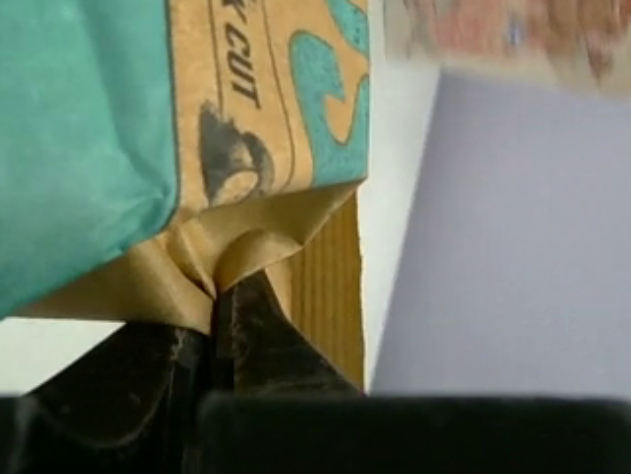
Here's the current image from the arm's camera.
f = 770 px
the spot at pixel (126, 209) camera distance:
9.1 centimeters
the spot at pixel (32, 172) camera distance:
8.2 centimeters
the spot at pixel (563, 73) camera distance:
56.0 centimeters
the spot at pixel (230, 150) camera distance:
10.8 centimeters
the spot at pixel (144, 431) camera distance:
6.7 centimeters
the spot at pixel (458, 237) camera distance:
87.6 centimeters
